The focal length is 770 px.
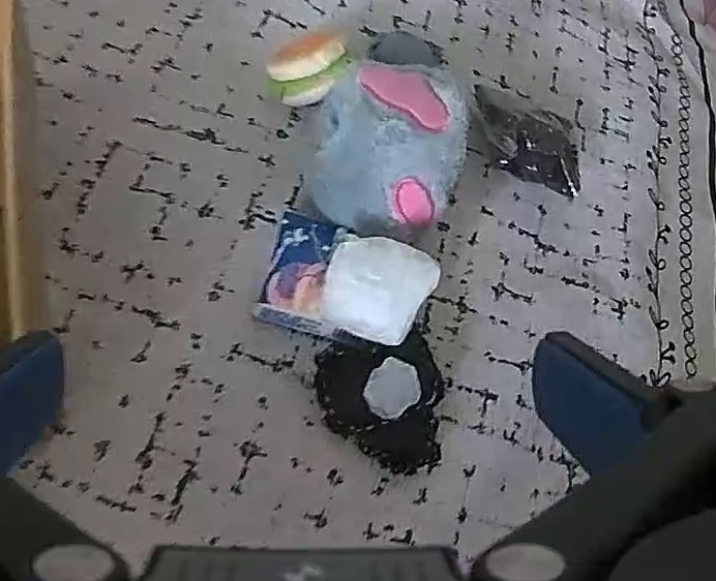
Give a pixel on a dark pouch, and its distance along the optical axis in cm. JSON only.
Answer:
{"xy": [532, 140], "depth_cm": 42.6}

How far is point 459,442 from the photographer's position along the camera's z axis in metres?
0.361

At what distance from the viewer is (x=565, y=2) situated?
565 millimetres

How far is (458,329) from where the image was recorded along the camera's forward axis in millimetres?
394

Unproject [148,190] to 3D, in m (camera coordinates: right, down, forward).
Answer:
(-0.107, -0.050, 0.381)

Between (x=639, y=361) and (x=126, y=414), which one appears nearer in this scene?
(x=126, y=414)

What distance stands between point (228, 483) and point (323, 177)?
149 mm

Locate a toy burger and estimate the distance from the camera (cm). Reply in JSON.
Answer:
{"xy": [306, 67], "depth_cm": 39.2}

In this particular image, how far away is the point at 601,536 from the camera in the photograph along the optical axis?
0.071 metres

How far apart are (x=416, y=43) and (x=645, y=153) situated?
0.595 feet

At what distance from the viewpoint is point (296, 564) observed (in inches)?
2.58

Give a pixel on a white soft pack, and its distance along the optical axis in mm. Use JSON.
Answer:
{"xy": [379, 281], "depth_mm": 326}

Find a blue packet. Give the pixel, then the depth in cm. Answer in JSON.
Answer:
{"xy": [294, 274], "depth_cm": 35.4}

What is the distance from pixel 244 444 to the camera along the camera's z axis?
1.094ft

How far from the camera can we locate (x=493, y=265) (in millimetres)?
423

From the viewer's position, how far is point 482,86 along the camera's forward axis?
484 mm

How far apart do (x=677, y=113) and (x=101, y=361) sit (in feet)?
1.472

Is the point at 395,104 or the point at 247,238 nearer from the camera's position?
the point at 395,104

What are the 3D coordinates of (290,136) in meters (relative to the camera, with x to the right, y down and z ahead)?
(-0.038, -0.085, 0.421)

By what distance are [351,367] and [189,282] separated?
0.089 m

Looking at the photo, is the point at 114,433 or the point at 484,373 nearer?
the point at 114,433
